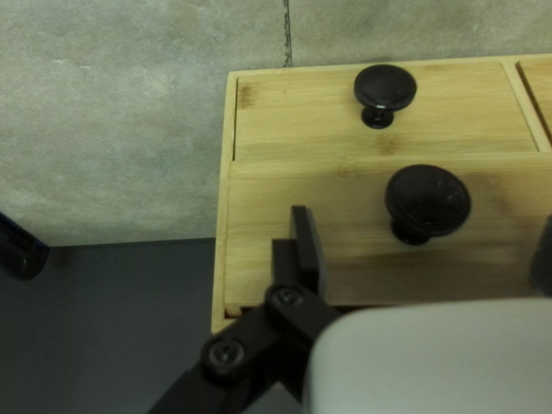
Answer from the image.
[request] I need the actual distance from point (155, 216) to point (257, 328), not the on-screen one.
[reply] 340 mm
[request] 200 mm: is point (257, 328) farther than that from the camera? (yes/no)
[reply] No
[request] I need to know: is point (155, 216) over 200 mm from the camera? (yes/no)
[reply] Yes
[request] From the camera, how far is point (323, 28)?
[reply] 233 mm
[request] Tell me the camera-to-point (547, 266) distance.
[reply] 150 mm
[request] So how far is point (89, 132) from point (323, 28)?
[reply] 187 mm
